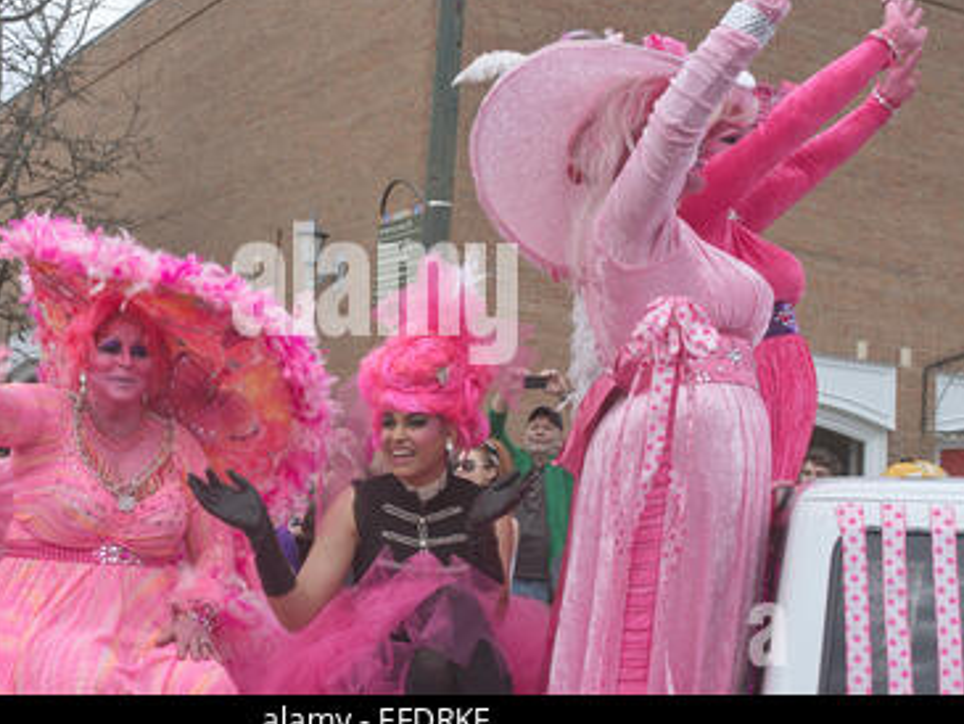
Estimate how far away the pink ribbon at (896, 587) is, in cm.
208.6
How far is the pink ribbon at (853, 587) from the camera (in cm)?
209.6
